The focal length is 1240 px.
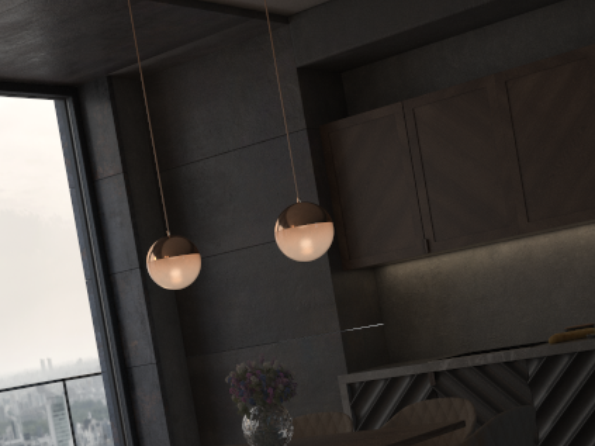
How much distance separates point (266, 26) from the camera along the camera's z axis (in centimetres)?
738

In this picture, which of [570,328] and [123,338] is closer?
[570,328]

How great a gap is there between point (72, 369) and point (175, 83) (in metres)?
1.90

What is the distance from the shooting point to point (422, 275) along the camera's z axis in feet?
24.7

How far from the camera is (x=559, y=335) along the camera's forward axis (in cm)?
658

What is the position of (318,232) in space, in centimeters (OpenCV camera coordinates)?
(8, 4, 497)

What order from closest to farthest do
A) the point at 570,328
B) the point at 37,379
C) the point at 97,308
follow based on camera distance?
the point at 570,328
the point at 37,379
the point at 97,308

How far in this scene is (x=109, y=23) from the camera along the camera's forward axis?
6679 millimetres

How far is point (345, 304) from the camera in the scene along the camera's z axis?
7381 mm

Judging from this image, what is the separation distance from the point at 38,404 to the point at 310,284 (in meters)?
1.75

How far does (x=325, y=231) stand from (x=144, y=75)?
3341 mm

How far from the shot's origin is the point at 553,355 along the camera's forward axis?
647 cm

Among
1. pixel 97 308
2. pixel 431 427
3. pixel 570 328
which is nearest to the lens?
pixel 431 427

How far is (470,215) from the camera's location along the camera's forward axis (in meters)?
6.97

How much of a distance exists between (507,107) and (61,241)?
2762 millimetres

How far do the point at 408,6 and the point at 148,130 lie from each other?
1959mm

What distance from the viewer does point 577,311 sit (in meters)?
7.00

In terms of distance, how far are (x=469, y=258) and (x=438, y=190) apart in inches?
20.5

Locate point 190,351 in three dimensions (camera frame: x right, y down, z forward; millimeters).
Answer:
(-685, 817, 7921)

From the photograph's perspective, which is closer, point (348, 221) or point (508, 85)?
point (508, 85)

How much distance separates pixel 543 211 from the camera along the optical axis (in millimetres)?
6736

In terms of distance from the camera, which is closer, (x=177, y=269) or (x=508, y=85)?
(x=177, y=269)

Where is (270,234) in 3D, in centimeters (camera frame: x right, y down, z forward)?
(-16, 7, 755)
